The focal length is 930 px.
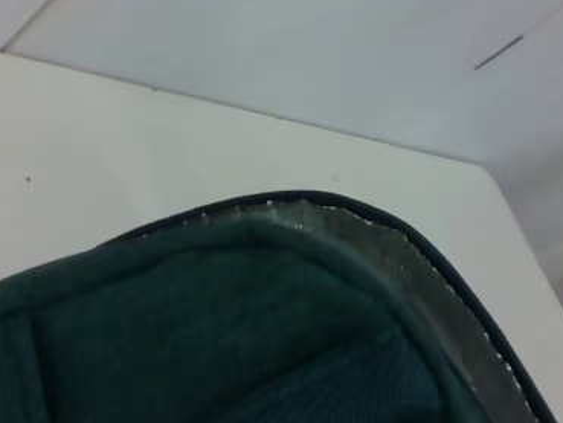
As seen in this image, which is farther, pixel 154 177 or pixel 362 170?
pixel 362 170

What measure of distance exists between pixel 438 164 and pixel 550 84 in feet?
0.397

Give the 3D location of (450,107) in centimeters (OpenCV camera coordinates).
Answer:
(13.9, -8.5, 77.4)

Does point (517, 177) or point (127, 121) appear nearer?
point (127, 121)

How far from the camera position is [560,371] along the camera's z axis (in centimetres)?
83.1

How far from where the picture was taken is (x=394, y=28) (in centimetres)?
61.4

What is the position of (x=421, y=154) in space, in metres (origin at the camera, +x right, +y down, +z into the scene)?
(0.126, -0.051, 0.847)

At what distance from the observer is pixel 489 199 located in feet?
3.027

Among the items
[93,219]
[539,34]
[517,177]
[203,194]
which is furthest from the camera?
[517,177]

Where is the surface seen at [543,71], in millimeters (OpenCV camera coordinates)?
(213, -114, 775)

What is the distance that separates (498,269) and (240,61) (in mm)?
373

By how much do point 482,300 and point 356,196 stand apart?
0.161 meters

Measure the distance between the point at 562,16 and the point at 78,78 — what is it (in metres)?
0.367

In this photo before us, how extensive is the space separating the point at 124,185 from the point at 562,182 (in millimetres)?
723

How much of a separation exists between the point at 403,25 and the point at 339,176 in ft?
0.438

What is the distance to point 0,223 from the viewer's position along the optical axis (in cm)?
41.3

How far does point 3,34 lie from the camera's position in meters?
0.465

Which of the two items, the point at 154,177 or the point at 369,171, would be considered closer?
the point at 154,177

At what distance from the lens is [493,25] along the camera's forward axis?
2.179ft

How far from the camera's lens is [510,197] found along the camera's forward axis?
1071 mm

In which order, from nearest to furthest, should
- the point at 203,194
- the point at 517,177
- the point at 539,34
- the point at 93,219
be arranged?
the point at 93,219 → the point at 203,194 → the point at 539,34 → the point at 517,177

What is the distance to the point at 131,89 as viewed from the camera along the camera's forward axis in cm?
55.2

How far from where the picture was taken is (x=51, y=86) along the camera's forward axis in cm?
49.3
